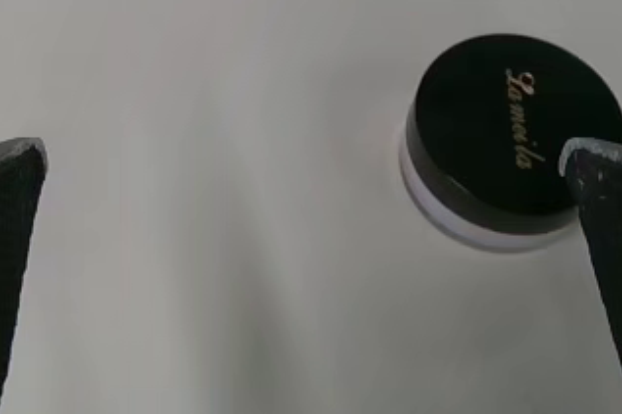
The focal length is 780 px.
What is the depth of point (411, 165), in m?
0.204
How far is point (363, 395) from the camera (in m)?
0.182
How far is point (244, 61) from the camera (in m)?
0.235
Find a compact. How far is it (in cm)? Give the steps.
Pixel: (497, 110)
Edges: (446, 230), (562, 50)
Apparent size = √((562 - 446)² + (230 - 50)²) = 214 px
Physical size ≈ 5.6 cm
Distance from the camera = focal length · physical size / apparent size = 780 · 5.6 / 214 = 20.4 cm
